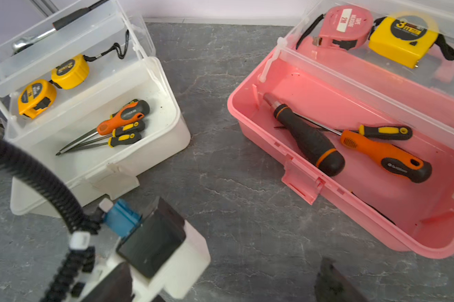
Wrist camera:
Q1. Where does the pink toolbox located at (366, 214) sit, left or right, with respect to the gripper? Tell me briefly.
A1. Confirmed: right.

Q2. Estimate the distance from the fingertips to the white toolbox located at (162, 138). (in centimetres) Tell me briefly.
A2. Approximately 25.9 cm.

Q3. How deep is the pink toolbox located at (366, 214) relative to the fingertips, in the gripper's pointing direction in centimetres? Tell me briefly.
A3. 11.3 cm ahead.

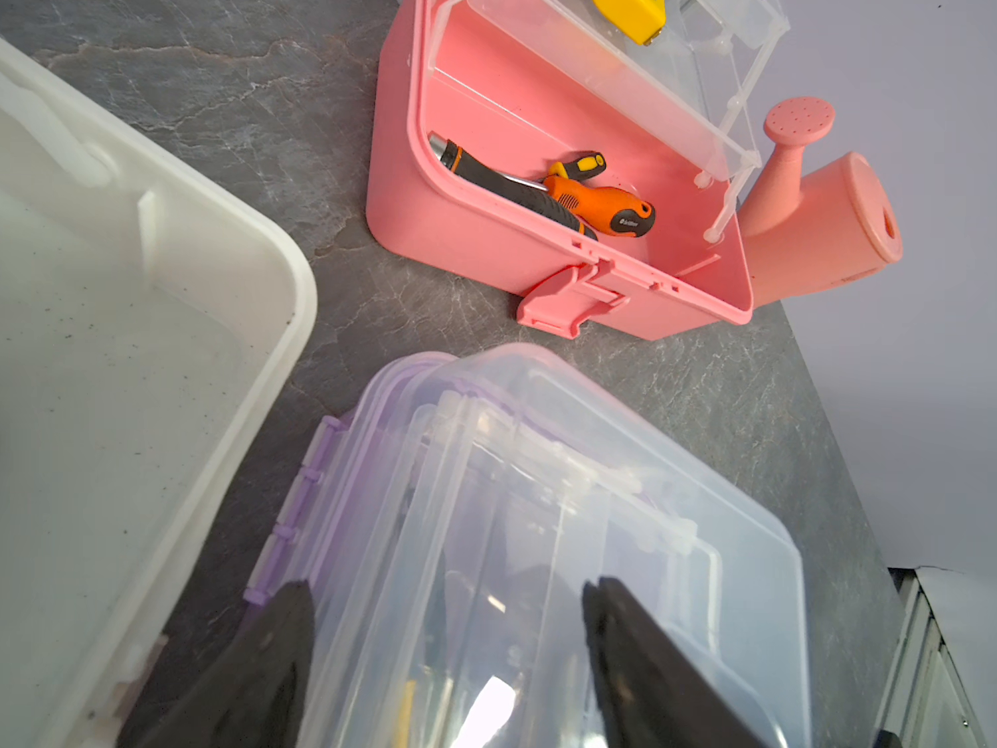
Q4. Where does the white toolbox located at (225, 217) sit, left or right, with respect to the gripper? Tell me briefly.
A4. Confirmed: left.

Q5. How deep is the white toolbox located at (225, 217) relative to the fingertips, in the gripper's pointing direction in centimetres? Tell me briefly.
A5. 7.3 cm ahead.

